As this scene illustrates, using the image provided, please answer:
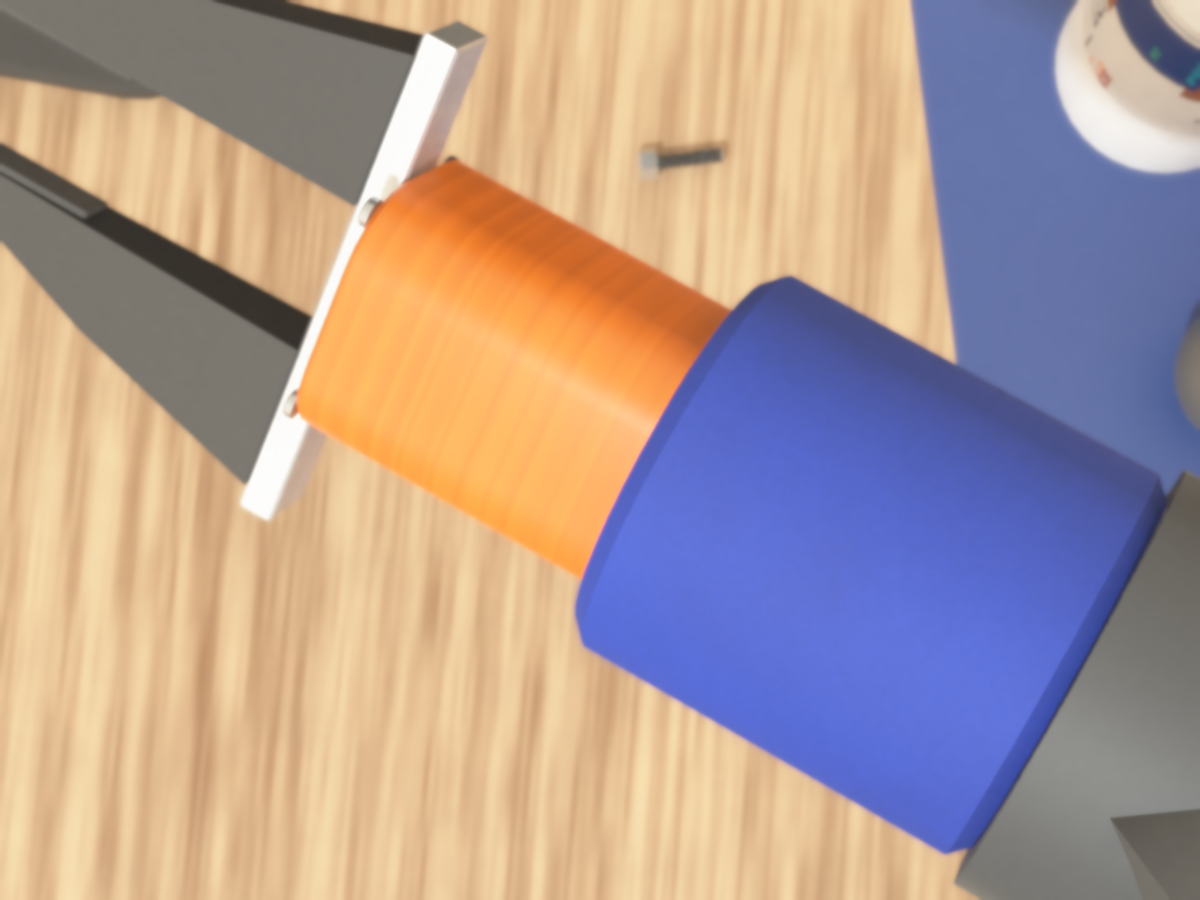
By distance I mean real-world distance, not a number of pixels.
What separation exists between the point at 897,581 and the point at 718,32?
397 millimetres

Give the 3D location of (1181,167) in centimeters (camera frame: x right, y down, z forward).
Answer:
(16.2, -7.9, 71.5)

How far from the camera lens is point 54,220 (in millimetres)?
410

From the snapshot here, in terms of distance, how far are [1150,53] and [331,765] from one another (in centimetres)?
28.5

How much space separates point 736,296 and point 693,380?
35.6cm

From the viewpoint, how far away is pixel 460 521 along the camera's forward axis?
707mm

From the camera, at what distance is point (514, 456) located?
0.38 m

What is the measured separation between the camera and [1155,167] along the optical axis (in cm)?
71.5

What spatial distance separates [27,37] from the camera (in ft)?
2.34

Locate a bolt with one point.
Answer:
(675,160)

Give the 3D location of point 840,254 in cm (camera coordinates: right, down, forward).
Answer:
(6.7, -5.4, 71.7)

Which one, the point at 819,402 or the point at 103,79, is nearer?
the point at 819,402

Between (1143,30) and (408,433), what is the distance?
12.36 inches

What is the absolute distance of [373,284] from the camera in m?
0.38

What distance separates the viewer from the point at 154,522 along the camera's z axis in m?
0.71

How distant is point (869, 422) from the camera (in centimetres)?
35.9

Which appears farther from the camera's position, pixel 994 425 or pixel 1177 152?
pixel 1177 152
